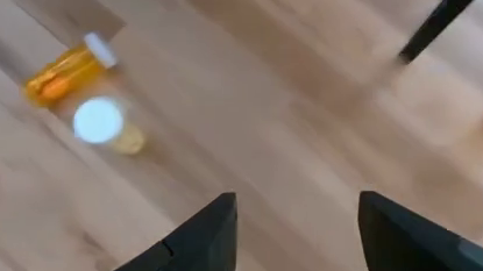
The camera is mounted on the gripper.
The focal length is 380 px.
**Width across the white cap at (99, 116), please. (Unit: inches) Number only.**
1.1

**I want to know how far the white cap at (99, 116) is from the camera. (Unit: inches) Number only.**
8.5

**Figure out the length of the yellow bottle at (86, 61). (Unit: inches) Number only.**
2.6

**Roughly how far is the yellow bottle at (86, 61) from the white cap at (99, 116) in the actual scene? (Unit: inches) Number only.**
3.1

